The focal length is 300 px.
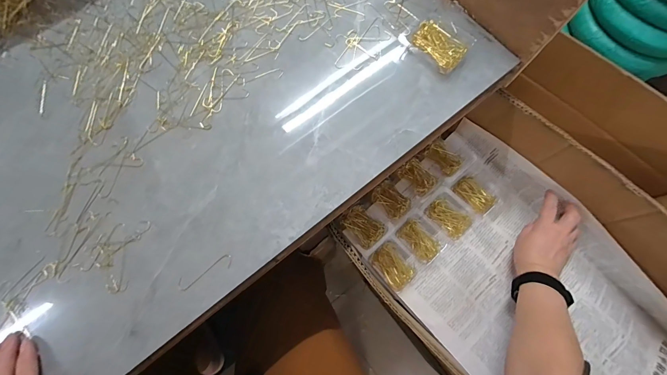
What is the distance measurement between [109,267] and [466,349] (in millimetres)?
521

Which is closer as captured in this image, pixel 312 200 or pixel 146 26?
pixel 312 200

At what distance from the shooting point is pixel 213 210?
36.0cm

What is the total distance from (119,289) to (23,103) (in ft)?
0.979

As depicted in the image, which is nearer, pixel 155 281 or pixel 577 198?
pixel 155 281

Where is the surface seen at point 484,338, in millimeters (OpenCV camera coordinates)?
(250, 250, 502)

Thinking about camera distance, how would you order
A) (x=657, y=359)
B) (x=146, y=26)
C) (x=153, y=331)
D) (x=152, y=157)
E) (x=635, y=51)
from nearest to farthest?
(x=153, y=331)
(x=152, y=157)
(x=146, y=26)
(x=657, y=359)
(x=635, y=51)

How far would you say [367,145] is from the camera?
14.93 inches

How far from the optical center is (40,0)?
0.446 meters

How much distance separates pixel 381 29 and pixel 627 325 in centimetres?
62.8

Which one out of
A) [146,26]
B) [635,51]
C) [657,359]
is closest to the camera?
[146,26]

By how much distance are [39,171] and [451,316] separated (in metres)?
0.629

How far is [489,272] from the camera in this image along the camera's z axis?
532mm

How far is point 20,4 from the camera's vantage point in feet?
1.430

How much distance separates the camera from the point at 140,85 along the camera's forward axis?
0.409 meters

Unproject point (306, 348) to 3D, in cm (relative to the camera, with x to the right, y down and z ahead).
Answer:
(-4.3, 25.9, 48.7)

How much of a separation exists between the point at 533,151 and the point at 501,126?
6.8 cm

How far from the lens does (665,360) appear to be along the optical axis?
1.588 ft

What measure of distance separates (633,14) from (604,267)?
39.94 inches

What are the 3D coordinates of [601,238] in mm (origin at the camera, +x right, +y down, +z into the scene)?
(451, 86, 511)

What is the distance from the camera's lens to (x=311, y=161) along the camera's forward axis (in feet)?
1.224

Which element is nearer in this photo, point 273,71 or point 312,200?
point 312,200

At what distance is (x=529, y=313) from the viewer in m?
0.391
